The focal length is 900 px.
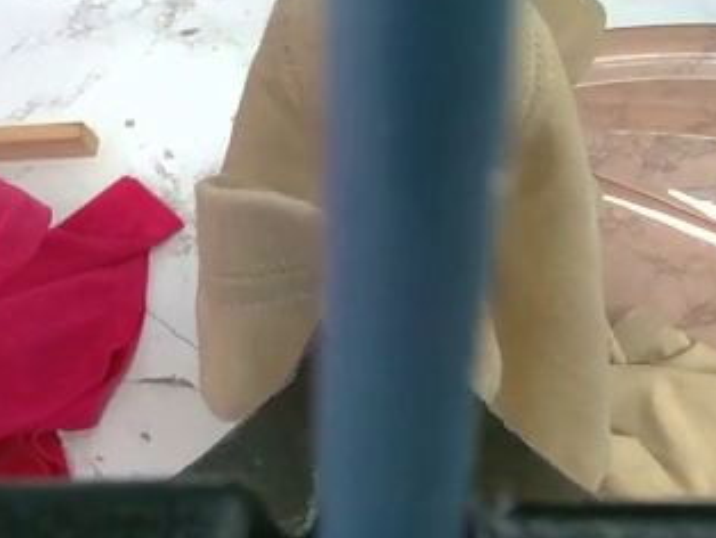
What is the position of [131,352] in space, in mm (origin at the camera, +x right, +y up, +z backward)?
(-130, -47, -523)

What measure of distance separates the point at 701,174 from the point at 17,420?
0.400 meters

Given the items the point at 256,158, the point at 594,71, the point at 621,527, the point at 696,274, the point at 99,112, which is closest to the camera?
the point at 621,527

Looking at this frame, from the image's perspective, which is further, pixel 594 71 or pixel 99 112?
pixel 99 112

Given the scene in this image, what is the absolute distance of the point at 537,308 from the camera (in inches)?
7.03

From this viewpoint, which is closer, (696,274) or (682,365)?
(682,365)

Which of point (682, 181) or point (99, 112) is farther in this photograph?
point (99, 112)

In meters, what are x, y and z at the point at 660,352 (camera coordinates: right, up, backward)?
(0.148, -0.040, -0.435)

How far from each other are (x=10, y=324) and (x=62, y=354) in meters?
0.037

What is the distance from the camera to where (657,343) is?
438 millimetres

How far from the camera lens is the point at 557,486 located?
0.077 metres

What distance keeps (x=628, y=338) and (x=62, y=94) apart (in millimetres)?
401

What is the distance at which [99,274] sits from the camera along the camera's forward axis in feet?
1.764

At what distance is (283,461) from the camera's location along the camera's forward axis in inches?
3.33

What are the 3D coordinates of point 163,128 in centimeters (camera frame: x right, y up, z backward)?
(-12.6, 9.1, -57.8)

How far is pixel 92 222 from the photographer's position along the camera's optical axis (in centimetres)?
55.5

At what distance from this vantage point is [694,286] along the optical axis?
0.472 m

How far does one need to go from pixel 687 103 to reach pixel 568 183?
315 mm

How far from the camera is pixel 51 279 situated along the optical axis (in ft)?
1.773

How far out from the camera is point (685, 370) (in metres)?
0.428

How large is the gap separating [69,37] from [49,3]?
0.039 meters

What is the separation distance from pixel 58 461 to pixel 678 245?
36.0 cm

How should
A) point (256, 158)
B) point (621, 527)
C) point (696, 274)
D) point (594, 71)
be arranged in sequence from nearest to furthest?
point (621, 527)
point (256, 158)
point (594, 71)
point (696, 274)
